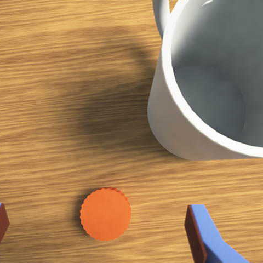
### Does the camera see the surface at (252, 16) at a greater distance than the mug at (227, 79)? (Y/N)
N

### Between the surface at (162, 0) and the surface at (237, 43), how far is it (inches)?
They're about 2.0 in apart.

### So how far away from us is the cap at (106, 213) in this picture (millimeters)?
The cap at (106, 213) sits about 161 mm away.

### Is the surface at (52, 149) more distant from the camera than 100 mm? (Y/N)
Y

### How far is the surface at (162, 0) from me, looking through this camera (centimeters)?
It's roughly 14.4 cm from the lens.

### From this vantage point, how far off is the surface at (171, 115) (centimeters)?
10.2 cm.

